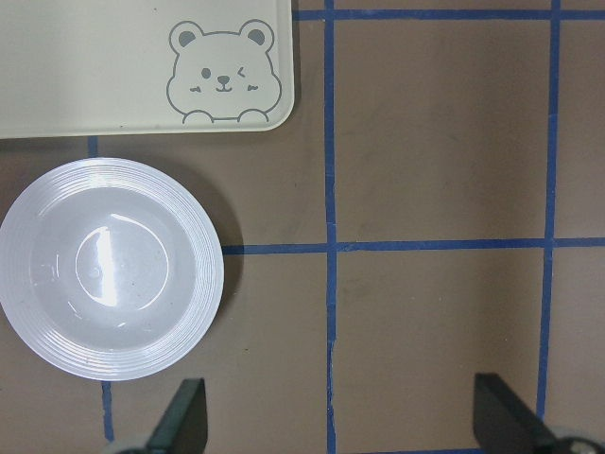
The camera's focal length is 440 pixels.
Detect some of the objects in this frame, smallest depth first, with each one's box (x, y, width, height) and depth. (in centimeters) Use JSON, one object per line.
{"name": "white plastic plate", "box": [0, 0, 294, 138], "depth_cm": 43.5}
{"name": "white plastic plate", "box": [0, 158, 223, 222], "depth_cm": 45.4}

